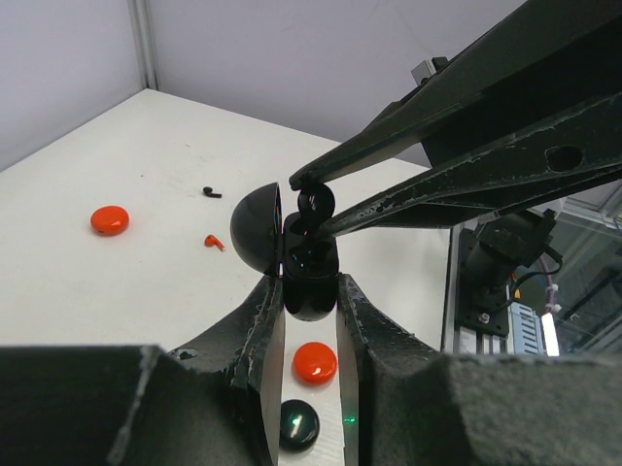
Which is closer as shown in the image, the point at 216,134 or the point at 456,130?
the point at 456,130

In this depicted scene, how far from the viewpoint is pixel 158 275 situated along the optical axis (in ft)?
1.61

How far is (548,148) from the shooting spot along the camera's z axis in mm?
116

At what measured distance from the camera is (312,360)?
1.358ft

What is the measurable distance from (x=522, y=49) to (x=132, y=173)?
0.64 m

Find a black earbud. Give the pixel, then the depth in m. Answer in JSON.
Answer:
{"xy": [316, 204], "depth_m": 0.135}

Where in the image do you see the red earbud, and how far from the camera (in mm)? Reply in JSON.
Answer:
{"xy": [214, 242], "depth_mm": 541}

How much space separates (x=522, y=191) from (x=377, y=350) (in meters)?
0.10

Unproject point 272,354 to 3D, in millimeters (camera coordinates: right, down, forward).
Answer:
(-9, 28, 91)

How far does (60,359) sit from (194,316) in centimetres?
44.8

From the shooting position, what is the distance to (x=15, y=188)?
570mm

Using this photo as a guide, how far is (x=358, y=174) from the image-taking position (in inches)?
28.23

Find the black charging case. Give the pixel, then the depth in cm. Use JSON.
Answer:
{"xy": [311, 296], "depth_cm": 13.3}

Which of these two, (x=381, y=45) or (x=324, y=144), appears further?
(x=324, y=144)

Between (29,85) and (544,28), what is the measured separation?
0.76m

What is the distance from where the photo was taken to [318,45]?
2.386ft

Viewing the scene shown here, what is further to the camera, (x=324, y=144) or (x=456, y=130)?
(x=324, y=144)

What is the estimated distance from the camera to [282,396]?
402 millimetres

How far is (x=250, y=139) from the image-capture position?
756 millimetres

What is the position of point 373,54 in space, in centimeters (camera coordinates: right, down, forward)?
(11.6, -34.0, 70.8)
